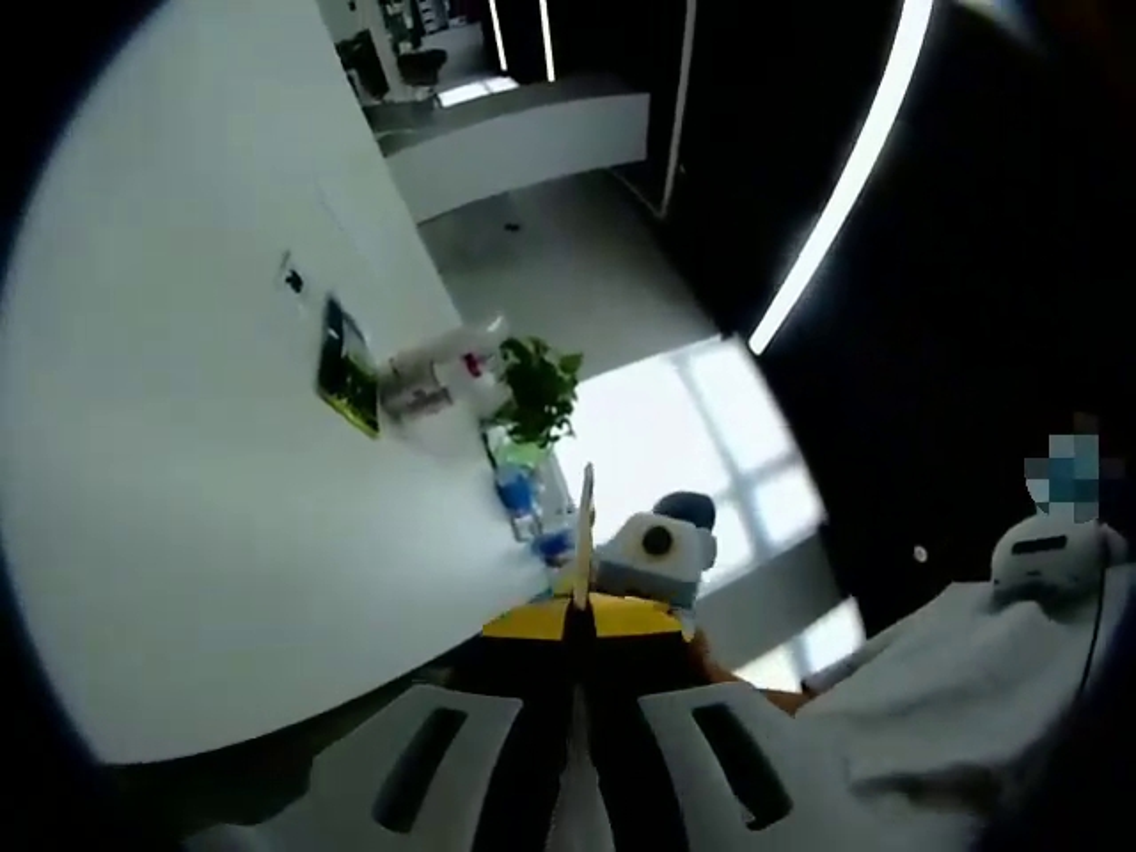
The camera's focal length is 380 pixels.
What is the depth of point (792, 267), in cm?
174.2
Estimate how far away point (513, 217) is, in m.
3.232
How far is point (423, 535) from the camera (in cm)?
42.0
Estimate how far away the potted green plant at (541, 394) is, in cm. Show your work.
Actual span: about 21.4 cm
Edges: (510, 390), (573, 400)
Span in pixels = sqrt((573 - 510)^2 + (400 - 390)^2) = 64 px
Depth = focal length * actual span / span in pixels = 380 * 21.4 / 64 = 127.1 cm
